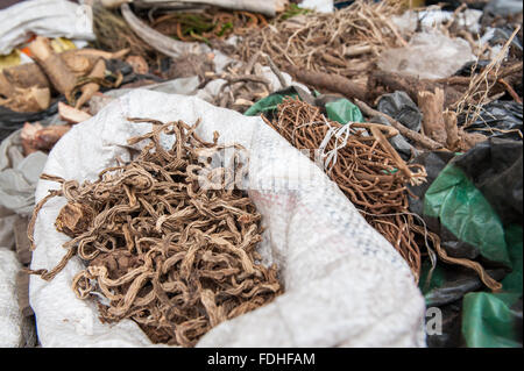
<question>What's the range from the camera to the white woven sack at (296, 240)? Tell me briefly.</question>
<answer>The depth of the white woven sack at (296, 240) is 42.6 cm.</answer>
